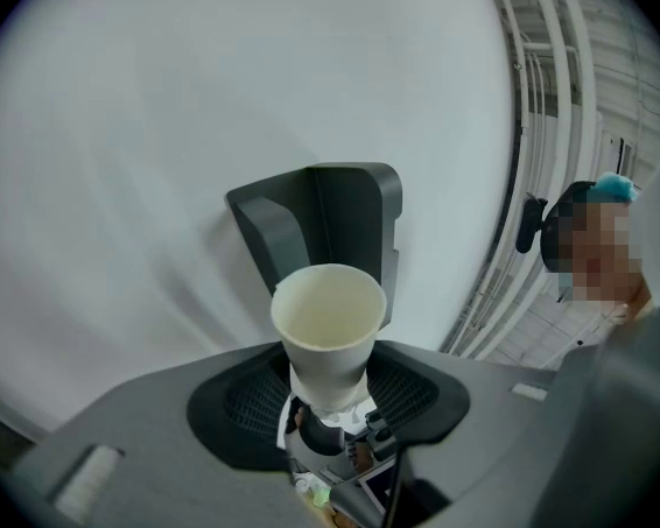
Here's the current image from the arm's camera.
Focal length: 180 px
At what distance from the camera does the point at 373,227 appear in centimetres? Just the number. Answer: 12.5
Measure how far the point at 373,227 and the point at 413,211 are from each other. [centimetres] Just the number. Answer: 23.0
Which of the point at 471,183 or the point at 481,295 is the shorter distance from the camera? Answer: point at 471,183
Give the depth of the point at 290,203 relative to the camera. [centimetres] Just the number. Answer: 16.9
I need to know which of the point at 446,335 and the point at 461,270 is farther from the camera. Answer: point at 446,335
